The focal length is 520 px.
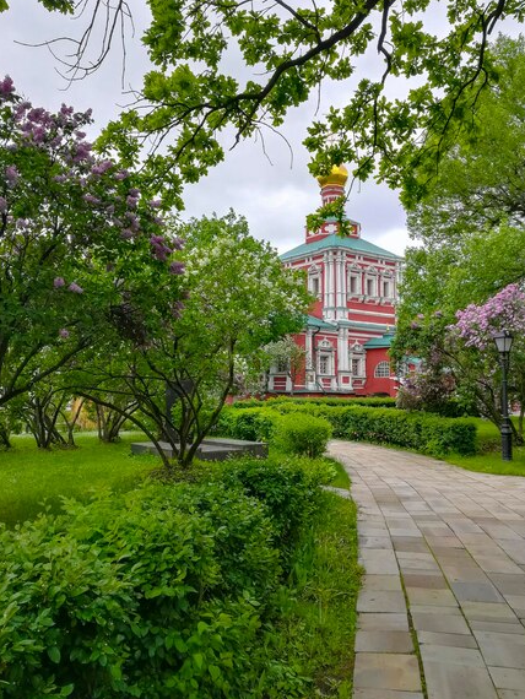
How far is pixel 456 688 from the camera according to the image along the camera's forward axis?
2.65 metres

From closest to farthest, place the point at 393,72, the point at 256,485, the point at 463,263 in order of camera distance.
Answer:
1. the point at 256,485
2. the point at 393,72
3. the point at 463,263

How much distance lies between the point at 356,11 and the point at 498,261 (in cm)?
1231

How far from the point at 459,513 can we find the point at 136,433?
1536cm

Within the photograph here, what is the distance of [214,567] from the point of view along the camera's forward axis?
2291mm

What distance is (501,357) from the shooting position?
12.3m

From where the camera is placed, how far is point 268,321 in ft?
32.1

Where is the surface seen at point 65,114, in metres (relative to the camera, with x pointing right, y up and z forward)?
(-1.76, 2.10, 4.59)

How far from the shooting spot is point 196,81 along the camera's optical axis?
4.61 metres

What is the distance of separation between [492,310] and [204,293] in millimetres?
8244

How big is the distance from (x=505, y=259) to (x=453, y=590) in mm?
13131

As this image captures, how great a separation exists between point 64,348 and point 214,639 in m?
4.06

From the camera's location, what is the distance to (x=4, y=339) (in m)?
4.50

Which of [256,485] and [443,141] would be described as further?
[443,141]

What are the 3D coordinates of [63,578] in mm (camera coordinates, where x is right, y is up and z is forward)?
(-642, -737, 1670)

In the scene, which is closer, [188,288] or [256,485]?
[256,485]

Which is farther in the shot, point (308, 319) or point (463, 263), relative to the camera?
point (308, 319)

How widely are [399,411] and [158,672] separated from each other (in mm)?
15168

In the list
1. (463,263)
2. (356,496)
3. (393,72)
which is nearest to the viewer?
(393,72)

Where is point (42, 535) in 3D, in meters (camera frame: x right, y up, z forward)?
(-0.88, -0.74, 2.06)

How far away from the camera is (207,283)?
7.58m

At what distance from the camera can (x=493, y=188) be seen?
65.2ft

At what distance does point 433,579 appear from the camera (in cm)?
433
